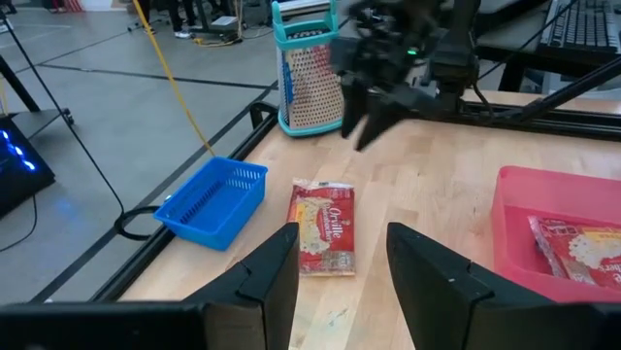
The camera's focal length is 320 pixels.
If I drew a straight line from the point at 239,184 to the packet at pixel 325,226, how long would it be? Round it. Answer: 19 centimetres.
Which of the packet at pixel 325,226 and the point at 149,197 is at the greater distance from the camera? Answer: The point at 149,197.
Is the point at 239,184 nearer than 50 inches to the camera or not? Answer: Yes.
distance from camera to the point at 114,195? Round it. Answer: 188 centimetres.
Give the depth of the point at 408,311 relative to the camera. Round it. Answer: 9 centimetres.
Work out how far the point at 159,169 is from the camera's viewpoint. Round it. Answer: 206 centimetres.
